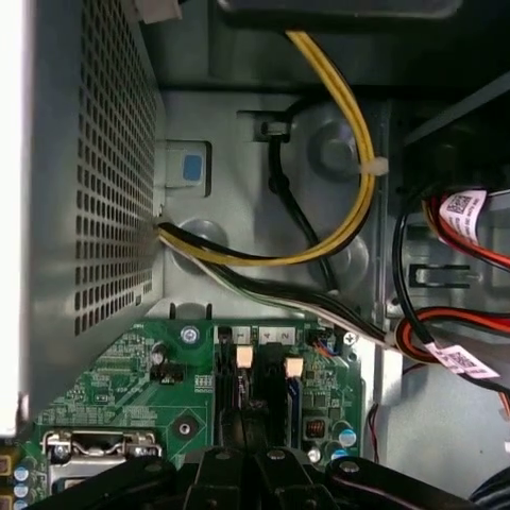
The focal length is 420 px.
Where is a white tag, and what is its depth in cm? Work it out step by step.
Pixel: (461, 209)
Opposite edges: (439, 210), (478, 216)
Apparent size = √((478 − 439)² + (216 − 210)²) = 39 px
True size ≈ 1.2 cm
Distance from the camera = focal length × true size / apparent size = 420 × 1.2 / 39 = 12.9 cm
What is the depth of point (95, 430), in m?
0.189
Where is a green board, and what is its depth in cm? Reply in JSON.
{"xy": [116, 395], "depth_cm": 19.2}
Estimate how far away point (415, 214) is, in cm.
18.4
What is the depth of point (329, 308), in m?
0.188
